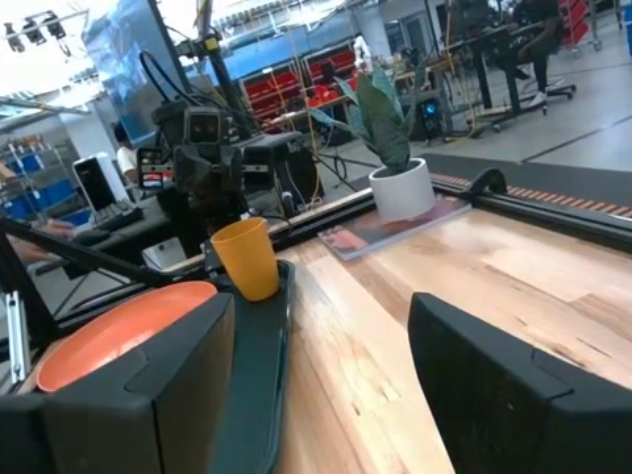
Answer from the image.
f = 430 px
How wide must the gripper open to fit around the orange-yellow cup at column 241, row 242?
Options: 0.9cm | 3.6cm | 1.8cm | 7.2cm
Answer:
7.2cm
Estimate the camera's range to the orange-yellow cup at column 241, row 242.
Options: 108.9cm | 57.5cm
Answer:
57.5cm
